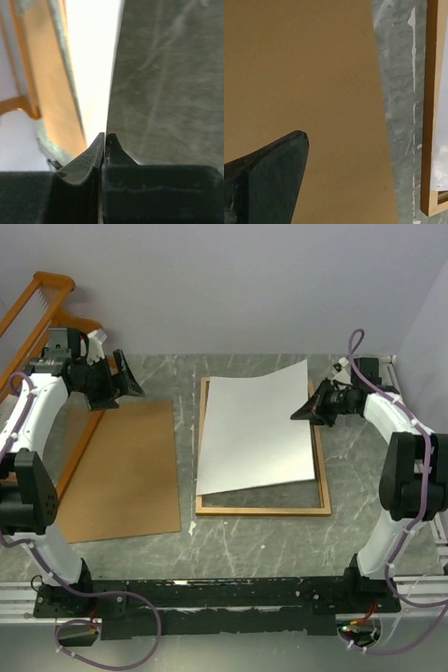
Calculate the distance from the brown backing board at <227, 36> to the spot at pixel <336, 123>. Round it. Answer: 13 cm
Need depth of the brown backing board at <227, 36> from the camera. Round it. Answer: 27 cm
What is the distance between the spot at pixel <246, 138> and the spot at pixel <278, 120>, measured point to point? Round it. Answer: 3 cm
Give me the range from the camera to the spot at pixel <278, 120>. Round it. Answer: 31 cm
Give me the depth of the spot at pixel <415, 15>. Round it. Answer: 33 cm
